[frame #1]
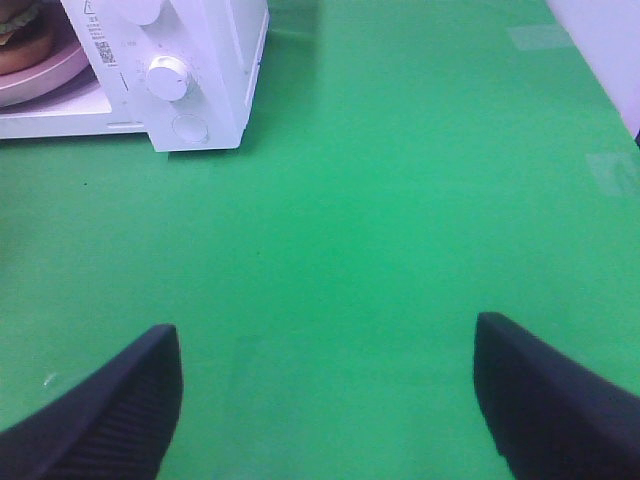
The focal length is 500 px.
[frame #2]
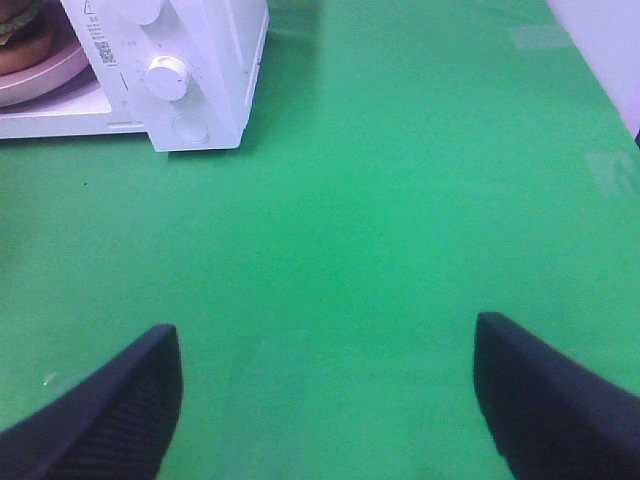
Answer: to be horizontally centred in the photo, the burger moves right.
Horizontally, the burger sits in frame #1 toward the left.
